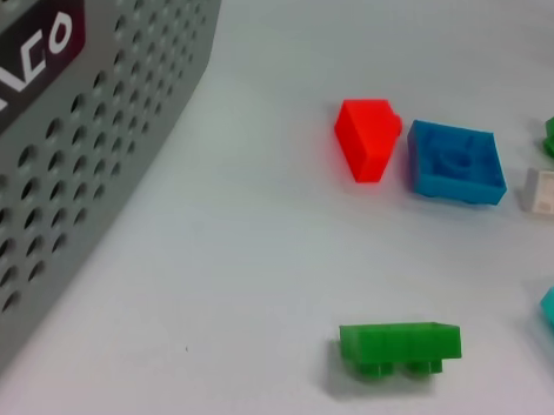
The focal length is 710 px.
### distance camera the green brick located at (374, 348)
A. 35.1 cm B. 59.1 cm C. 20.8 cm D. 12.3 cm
C.

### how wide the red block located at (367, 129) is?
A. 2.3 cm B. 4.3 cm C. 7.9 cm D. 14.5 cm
A.

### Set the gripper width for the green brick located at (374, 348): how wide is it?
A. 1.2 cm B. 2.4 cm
A.

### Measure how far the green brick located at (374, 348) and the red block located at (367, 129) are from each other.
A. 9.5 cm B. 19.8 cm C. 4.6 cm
A.

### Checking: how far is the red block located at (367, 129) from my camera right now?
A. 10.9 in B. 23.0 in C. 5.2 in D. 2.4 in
A.

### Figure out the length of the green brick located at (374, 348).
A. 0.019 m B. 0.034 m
B.

